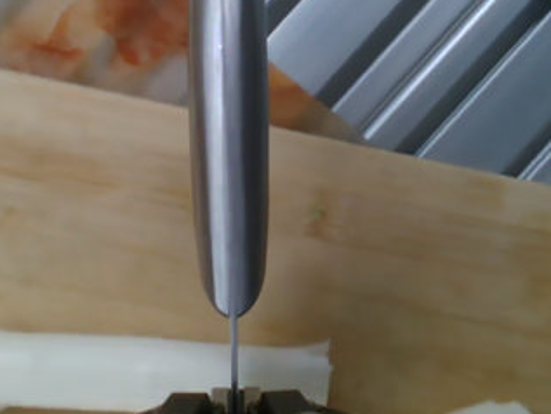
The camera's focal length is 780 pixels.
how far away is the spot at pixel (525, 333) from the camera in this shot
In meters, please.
0.315 m

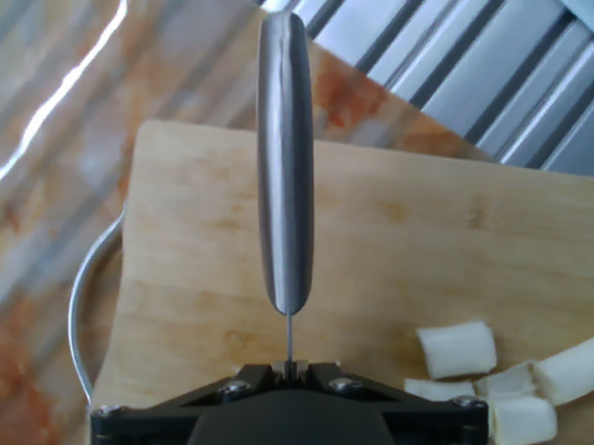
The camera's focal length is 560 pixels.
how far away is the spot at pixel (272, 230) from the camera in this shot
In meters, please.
0.161 m

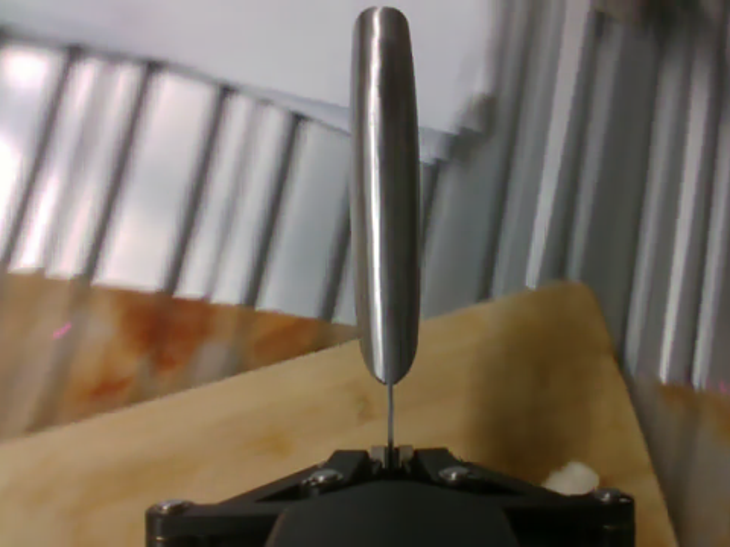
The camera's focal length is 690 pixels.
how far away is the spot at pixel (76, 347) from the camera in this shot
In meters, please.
0.349 m

